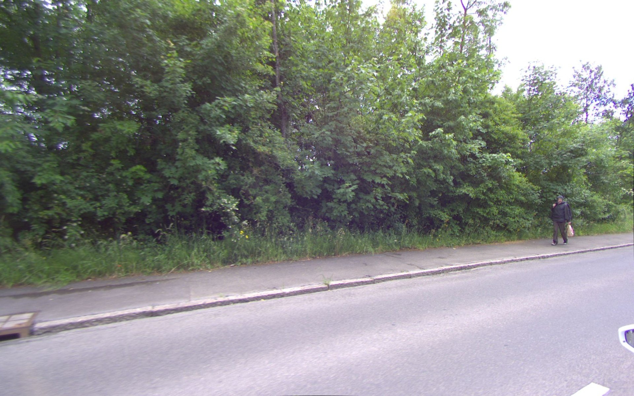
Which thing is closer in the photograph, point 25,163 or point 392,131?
point 25,163

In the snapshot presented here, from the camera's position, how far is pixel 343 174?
8661mm

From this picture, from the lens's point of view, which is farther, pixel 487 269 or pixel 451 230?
pixel 451 230

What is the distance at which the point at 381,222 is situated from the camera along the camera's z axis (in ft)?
36.4

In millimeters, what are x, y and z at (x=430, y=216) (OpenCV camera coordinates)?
(3682, 533, 10830)

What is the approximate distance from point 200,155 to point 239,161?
4.33 ft

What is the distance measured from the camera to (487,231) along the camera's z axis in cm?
1138

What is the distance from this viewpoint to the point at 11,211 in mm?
6334

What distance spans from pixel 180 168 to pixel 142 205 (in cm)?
106

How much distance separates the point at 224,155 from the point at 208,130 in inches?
79.2

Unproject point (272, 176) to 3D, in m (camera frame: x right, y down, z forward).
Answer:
(-1.07, -0.52, 7.44)

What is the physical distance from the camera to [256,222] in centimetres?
766

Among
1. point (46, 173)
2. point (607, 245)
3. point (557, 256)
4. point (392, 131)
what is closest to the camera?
point (46, 173)

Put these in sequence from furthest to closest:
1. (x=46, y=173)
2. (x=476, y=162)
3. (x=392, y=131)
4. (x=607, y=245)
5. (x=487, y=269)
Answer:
(x=607, y=245)
(x=476, y=162)
(x=392, y=131)
(x=487, y=269)
(x=46, y=173)

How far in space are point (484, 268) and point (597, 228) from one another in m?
13.3

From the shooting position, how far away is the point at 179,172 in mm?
6505

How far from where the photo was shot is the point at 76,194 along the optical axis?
589 cm

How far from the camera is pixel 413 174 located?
9.60 m

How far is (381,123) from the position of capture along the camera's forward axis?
8603 mm

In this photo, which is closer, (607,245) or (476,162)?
(476,162)

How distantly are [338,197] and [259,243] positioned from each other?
223 cm

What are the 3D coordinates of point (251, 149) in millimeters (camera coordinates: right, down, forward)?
(-1545, -1111, 7348)

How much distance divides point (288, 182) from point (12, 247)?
19.6 ft
